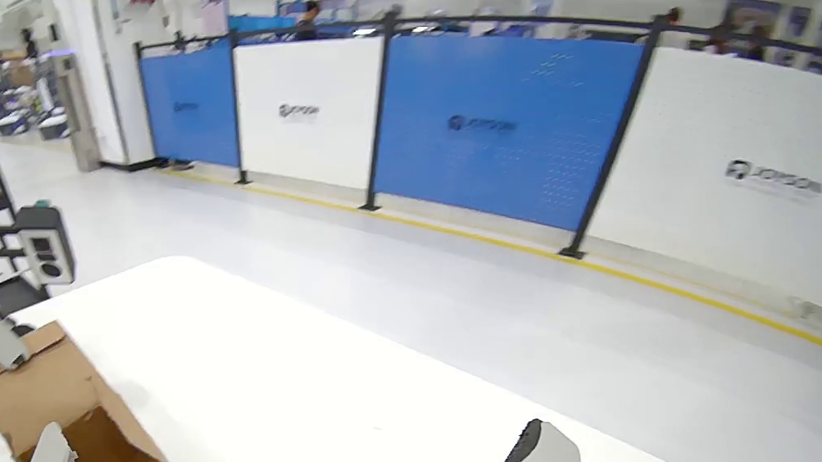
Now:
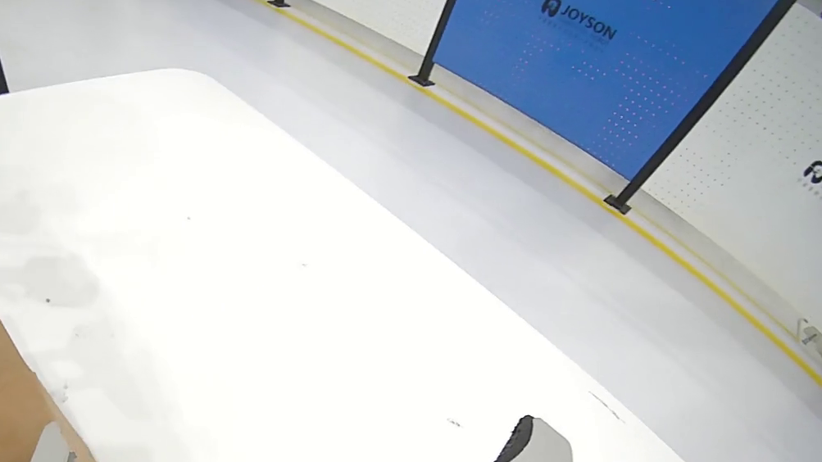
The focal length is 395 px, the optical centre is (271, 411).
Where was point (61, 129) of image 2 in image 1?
[100, 313]
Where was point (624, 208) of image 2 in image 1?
[580, 254]
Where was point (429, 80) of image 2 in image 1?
[376, 205]
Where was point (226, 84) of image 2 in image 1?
[217, 251]
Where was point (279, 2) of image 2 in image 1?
[243, 181]
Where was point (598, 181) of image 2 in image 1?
[548, 240]
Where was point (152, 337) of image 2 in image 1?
[170, 421]
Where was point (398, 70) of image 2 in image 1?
[349, 205]
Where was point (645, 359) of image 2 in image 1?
[640, 374]
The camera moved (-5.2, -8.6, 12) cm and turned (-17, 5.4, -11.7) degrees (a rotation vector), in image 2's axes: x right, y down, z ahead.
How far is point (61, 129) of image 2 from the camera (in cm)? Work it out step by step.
In image 1: (100, 313)
Lens distortion: too large to triangulate
Depth by eye ≈ 38.8 cm
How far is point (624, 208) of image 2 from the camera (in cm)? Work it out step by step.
In image 1: (580, 254)
Lens distortion: too large to triangulate
Depth by eye ≈ 175.6 cm
